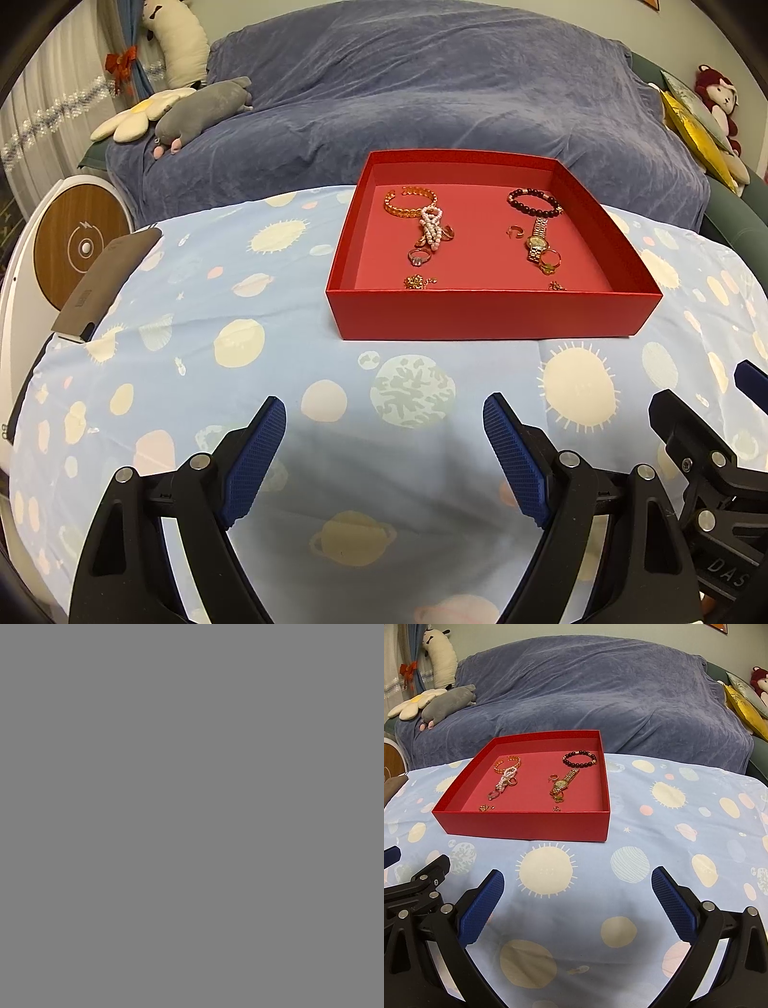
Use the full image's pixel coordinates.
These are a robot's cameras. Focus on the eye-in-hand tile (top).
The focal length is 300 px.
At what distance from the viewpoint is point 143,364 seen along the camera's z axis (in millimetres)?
204

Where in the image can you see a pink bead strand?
(431, 230)

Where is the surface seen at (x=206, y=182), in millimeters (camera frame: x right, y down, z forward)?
(-553, -431, 723)

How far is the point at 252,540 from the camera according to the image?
123mm

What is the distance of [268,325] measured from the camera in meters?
0.221

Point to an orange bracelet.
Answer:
[408, 202]

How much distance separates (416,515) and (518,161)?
37.5 centimetres

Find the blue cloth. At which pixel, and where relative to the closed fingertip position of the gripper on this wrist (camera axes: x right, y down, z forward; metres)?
(239, 336), offset (-0.115, -0.024, 0.085)

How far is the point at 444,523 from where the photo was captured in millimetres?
130

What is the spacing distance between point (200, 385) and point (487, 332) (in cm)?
21.2

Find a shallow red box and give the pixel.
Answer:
[489,316]

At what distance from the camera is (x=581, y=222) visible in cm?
25.8

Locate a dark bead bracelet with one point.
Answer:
(535, 202)

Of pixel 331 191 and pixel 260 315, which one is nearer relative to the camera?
pixel 260 315

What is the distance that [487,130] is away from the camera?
60.2 centimetres

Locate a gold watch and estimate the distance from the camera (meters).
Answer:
(536,242), 0.251 meters

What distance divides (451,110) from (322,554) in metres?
0.864

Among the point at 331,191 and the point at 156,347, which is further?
the point at 331,191

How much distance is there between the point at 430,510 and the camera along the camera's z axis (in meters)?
0.135

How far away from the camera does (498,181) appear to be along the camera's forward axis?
0.326 metres

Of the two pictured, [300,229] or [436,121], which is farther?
[436,121]

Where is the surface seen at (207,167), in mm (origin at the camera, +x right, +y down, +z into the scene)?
(-539, -472, 694)

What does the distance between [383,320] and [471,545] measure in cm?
14.4
